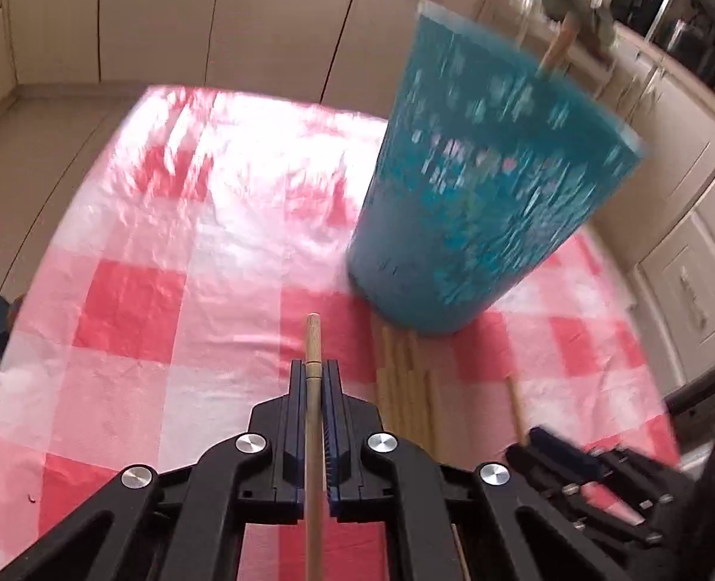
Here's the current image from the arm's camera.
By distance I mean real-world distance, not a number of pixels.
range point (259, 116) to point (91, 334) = 0.239m
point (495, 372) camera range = 0.232m
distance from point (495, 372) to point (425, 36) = 0.202m
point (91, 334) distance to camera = 0.148m
